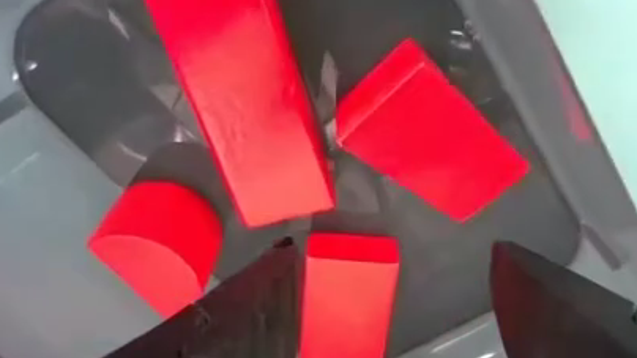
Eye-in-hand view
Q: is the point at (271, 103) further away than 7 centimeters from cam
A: Yes.
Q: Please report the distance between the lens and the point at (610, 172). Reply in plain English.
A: The point at (610, 172) appears at a camera distance of 16.9 centimeters.
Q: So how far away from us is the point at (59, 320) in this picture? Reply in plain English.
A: The scene depth at the point at (59, 320) is 21.1 centimeters.
